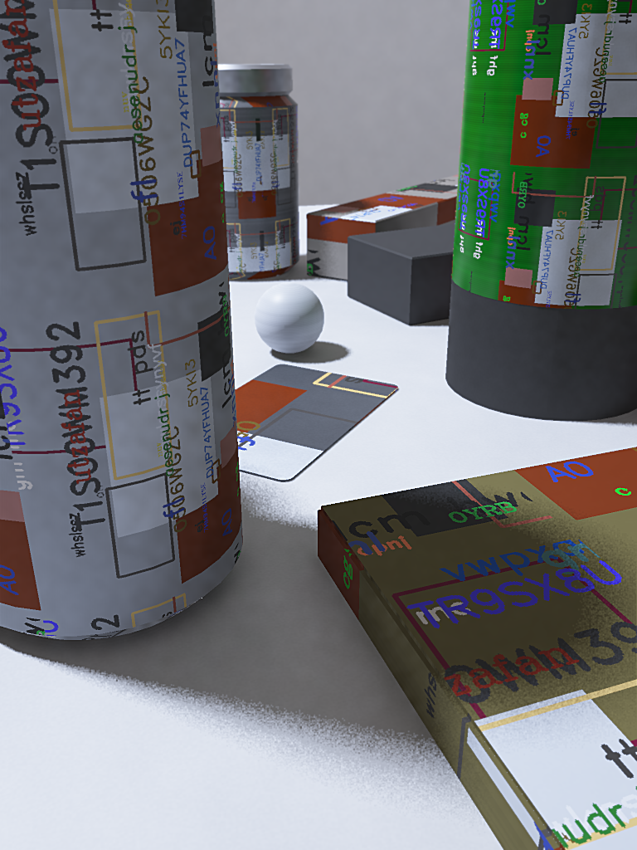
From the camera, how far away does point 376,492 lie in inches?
9.11

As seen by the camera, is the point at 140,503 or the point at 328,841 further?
the point at 140,503

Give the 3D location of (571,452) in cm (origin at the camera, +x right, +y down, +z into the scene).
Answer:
(8.1, 0.9, 25.4)

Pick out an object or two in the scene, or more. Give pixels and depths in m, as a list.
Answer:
- jar [260, 168]: 0.426 m
- ball [289, 317]: 0.323 m

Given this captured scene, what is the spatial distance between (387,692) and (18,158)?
0.118 metres

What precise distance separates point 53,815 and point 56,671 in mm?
36

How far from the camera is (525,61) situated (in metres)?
0.238

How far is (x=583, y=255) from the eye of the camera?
25.2 cm

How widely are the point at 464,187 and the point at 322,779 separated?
0.664 ft

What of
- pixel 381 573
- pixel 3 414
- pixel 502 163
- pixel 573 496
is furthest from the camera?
pixel 502 163

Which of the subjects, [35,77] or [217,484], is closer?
[35,77]

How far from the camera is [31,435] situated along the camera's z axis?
14.6 centimetres

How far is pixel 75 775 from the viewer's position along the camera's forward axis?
141mm

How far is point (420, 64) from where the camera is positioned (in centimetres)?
263.0

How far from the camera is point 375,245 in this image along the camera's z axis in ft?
1.270

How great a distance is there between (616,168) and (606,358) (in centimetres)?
6.2

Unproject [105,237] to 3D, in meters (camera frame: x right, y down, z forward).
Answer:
(-0.036, -0.032, 0.136)

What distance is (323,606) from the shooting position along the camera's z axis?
18.4 cm
